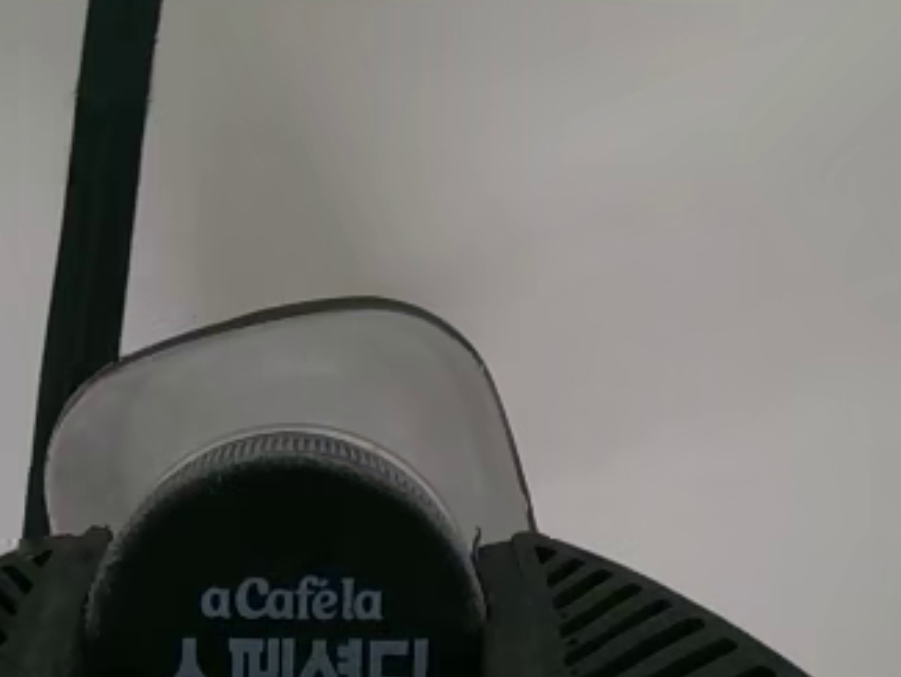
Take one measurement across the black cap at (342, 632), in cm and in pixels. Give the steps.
True size: about 3.7 cm
Edges: (89, 632), (479, 632)
Size in pixels = 479 - 89 = 390 px
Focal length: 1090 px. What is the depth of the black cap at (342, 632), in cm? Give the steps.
Distance from the camera = focal length * true size / size in pixels = 1090 * 3.7 / 390 = 10.3 cm
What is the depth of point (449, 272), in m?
0.297
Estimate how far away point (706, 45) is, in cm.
29.9
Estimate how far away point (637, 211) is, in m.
0.300
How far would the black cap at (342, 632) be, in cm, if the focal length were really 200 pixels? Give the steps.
Distance from the camera = focal length * true size / size in pixels = 200 * 3.7 / 390 = 1.9 cm
